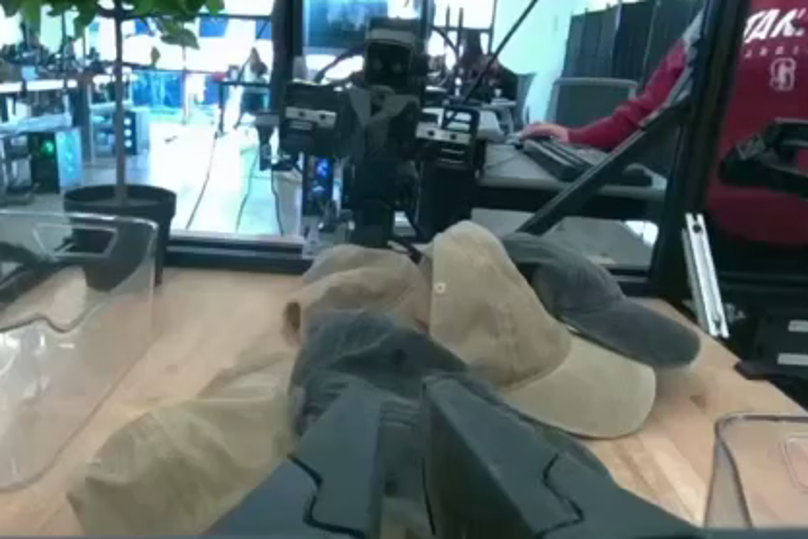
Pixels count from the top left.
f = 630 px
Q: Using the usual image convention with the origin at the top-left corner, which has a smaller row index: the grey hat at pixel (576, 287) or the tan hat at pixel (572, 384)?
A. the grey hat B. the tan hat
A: A
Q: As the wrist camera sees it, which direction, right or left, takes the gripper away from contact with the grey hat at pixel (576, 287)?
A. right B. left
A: B
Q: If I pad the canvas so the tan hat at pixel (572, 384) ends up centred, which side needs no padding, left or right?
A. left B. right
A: A
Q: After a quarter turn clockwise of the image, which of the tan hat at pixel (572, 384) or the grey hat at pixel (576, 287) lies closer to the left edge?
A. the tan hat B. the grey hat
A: A
